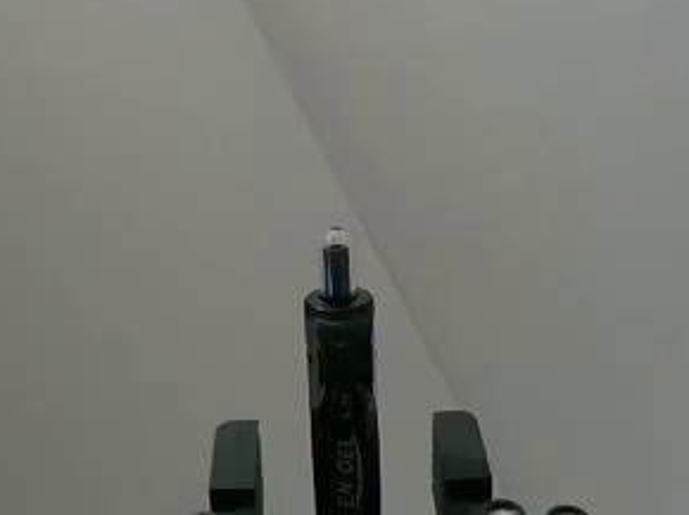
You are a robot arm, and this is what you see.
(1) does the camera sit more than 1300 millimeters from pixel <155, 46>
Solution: no
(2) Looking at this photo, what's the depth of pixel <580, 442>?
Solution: It's about 667 millimeters away.
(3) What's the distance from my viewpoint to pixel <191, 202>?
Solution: About 785 millimeters from the camera.
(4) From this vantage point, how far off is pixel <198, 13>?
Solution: Approximately 798 millimeters.
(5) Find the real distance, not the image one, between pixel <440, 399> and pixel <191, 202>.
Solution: Around 285 millimeters, point to point.
